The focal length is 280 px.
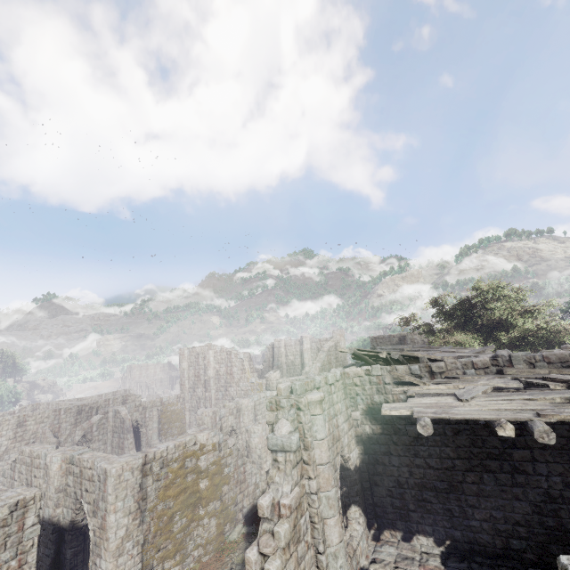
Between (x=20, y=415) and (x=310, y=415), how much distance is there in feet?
107

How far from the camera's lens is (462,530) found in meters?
10.9

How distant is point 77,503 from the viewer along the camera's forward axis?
44.3ft

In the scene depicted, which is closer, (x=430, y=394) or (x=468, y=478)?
(x=430, y=394)

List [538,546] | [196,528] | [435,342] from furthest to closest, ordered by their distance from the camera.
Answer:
[435,342]
[196,528]
[538,546]

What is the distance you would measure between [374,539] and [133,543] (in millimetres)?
10098

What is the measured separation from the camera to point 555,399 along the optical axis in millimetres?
6852

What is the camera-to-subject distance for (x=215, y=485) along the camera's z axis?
52.1 ft

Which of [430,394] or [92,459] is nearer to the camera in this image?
[430,394]

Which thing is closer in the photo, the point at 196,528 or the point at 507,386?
the point at 507,386

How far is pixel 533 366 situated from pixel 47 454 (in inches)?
936

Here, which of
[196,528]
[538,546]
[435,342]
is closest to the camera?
[538,546]

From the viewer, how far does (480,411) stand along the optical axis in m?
6.91

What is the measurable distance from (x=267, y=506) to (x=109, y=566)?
9.38 metres

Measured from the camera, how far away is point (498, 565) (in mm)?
10023

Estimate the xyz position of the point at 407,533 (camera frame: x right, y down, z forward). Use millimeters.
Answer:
(5032, 10192, 11711)

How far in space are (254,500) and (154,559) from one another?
741 centimetres

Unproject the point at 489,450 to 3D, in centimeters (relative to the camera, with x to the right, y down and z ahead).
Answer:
(781, 631, 1089)

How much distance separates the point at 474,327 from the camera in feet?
75.4

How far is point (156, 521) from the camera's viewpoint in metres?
13.2

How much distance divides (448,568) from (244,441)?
62.5 feet

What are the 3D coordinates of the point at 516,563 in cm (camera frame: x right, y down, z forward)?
(810, 975, 998)

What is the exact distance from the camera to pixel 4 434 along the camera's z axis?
25.6 m
